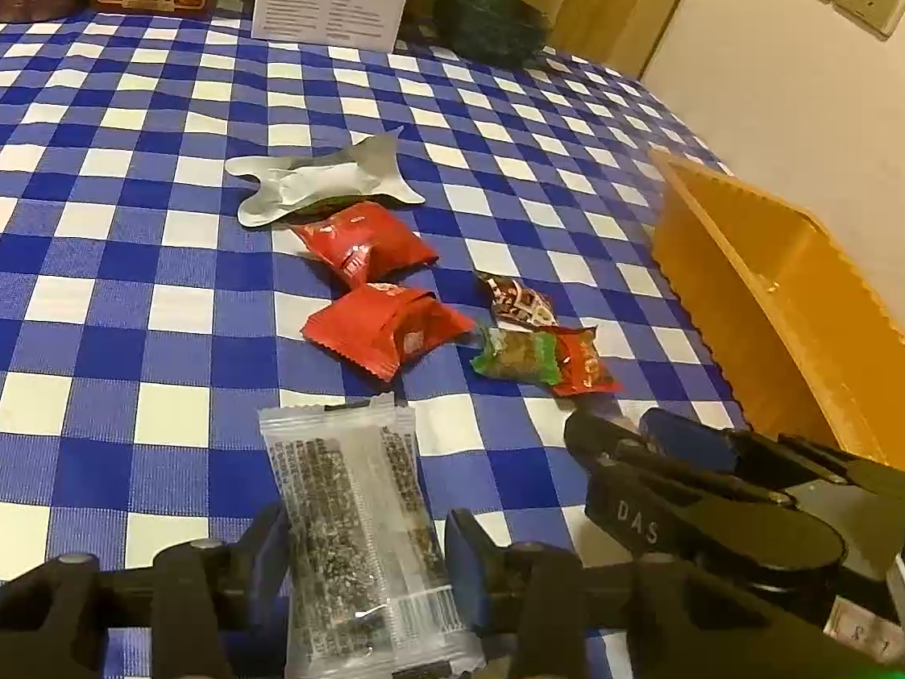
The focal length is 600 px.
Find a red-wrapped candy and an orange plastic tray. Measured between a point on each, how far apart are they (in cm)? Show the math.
Red-wrapped candy: pixel (378, 327), depth ≈ 24.1 cm
Orange plastic tray: pixel (768, 247), depth ≈ 40.1 cm
Gap across the image ≈ 33.0 cm
Depth gap = 40.1 − 24.1 = 16.0 cm
Distance = √(gap across the image² + depth gap²) = √(33.0² + 16.0²) = 36.7 cm
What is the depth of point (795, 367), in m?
0.24
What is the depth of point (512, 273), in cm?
32.2
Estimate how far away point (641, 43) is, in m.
0.66
